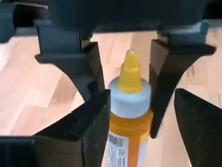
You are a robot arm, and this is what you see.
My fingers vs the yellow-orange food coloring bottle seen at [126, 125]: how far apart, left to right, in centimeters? Best guess: 1.0 cm left.
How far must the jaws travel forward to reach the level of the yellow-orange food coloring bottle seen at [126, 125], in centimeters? That'd be 0.7 cm.
